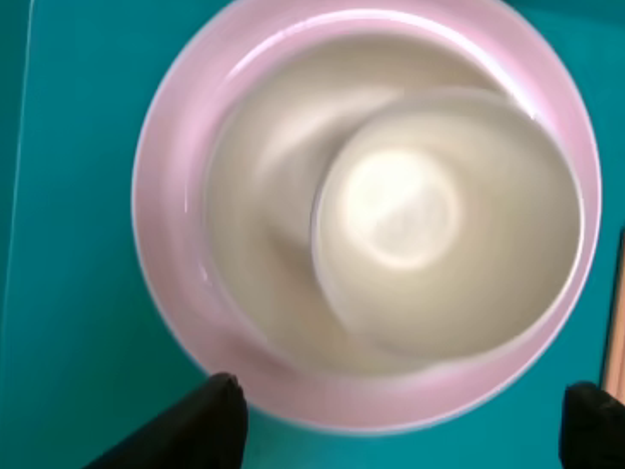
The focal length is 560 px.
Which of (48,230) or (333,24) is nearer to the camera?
(333,24)

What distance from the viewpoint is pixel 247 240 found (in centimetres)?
22.4

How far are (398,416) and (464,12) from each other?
16.7cm

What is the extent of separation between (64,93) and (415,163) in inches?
5.57

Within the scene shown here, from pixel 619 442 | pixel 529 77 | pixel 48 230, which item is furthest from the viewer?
pixel 48 230

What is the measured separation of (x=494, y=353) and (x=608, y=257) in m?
0.127

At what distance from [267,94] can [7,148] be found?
0.333ft

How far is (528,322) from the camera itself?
0.152 metres

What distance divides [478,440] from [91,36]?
23.8 centimetres

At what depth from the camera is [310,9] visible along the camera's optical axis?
215 millimetres

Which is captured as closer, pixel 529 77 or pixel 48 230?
pixel 529 77

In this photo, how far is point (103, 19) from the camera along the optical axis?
0.230 meters

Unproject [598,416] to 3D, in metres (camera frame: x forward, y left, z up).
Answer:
(0.075, -0.041, -0.026)

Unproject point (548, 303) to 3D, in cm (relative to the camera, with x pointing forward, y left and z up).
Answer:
(15.1, -6.7, -2.0)

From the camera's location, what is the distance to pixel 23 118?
0.235m

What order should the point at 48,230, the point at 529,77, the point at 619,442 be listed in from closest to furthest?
the point at 619,442 < the point at 529,77 < the point at 48,230

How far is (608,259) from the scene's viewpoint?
24.2 cm

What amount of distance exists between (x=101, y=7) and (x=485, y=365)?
21.2 cm

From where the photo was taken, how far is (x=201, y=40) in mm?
211

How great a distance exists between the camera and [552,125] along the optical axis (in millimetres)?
215

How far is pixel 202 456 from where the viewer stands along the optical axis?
0.270 ft

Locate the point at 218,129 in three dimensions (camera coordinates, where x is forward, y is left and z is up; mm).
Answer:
(225, 36, 41)
